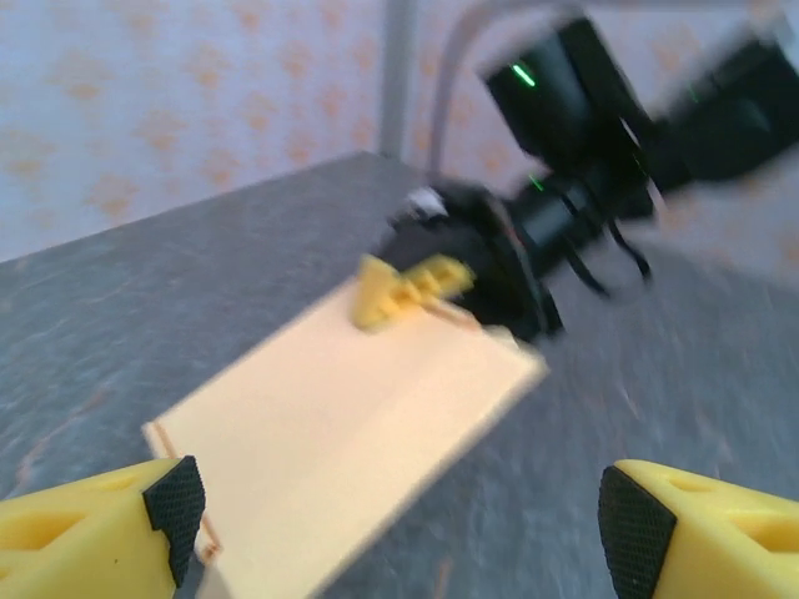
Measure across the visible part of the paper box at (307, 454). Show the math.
True span ≈ 14.2 cm
Opposite edges: (209, 526), (480, 329)
Apparent span = √((480 - 209)² + (526 - 329)²) = 335 px
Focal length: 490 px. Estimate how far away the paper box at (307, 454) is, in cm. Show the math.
Depth = focal length × true span / apparent span = 490 × 14.2 / 335 = 20.8 cm
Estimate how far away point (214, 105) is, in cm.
61.5
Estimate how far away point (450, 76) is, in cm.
78.7
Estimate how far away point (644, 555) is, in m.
0.078
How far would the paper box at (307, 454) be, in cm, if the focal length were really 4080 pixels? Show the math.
Depth = focal length × true span / apparent span = 4080 × 14.2 / 335 = 172.9 cm
